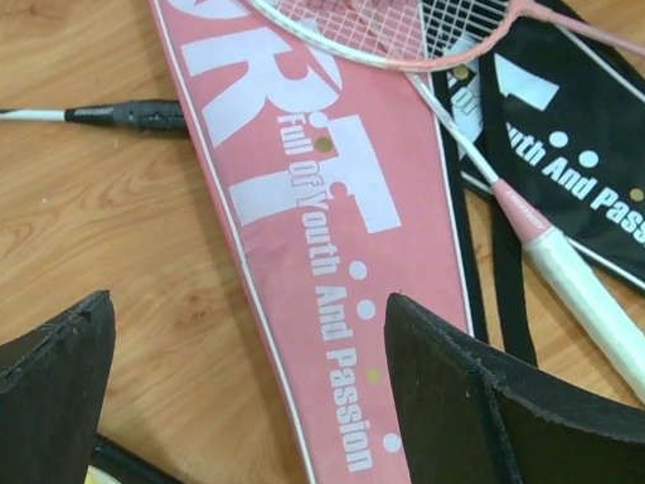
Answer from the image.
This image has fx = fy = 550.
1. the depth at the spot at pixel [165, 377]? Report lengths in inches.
13.2 inches or so.
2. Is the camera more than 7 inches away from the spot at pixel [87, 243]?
Yes
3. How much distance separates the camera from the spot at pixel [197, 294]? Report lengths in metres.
It's roughly 0.354 metres from the lens.
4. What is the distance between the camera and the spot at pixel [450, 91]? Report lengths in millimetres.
Maybe 422 millimetres.
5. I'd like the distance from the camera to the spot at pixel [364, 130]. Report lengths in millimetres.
It's roughly 372 millimetres from the lens.
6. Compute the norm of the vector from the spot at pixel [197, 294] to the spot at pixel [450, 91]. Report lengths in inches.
Looks like 9.5 inches.
